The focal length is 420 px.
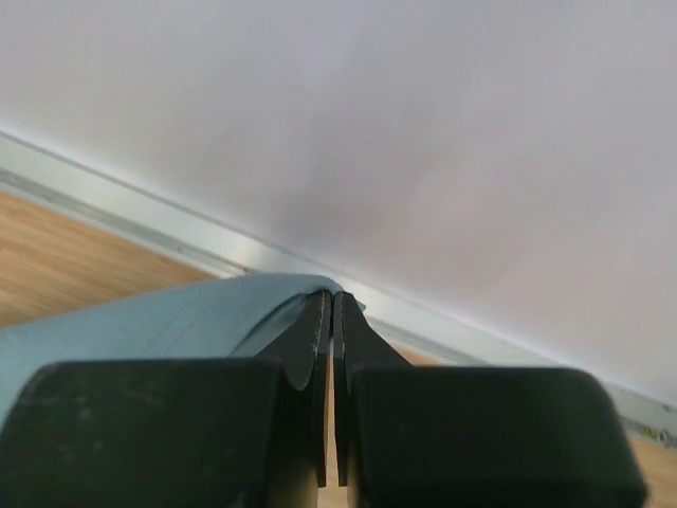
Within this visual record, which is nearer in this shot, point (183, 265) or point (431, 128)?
point (431, 128)

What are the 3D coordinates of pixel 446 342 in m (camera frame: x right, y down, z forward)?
(0.076, 0.063, 0.294)

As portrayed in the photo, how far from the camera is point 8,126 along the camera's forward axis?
0.827 feet

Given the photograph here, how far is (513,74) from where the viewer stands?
0.186 metres

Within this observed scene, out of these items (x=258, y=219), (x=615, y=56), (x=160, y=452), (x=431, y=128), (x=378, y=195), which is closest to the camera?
(x=160, y=452)

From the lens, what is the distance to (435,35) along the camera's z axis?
0.596ft

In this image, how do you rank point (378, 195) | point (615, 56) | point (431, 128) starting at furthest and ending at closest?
point (378, 195)
point (431, 128)
point (615, 56)

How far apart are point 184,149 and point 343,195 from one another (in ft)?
0.328

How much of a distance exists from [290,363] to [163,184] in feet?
0.718

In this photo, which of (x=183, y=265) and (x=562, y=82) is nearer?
(x=562, y=82)

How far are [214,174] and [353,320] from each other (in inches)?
7.07

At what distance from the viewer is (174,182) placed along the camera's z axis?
0.264 metres

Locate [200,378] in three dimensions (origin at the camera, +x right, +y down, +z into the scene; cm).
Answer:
(-1.2, 1.0, 3.4)

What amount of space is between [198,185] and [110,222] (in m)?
0.059

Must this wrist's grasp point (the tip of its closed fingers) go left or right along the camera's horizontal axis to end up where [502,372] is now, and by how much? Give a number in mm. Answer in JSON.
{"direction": "right", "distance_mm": 17}

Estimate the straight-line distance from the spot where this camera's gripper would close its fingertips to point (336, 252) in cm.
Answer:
13.7

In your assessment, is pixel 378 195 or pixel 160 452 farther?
pixel 378 195

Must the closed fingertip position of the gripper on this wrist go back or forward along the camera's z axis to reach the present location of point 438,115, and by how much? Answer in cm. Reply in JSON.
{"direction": "forward", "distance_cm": 5.7}

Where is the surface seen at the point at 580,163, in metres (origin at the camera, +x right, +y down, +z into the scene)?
(0.122, -0.046, 0.209)

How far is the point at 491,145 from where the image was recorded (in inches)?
8.34

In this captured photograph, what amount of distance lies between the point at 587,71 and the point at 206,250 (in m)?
0.227

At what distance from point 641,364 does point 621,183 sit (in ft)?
0.570

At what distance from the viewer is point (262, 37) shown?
0.645 feet

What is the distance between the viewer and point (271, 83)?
0.212 meters

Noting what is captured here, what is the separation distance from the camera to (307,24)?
0.189 m

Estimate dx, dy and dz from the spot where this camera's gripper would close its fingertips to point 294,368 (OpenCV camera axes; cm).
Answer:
(-0.6, 0.4, -6.9)

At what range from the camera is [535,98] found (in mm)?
192
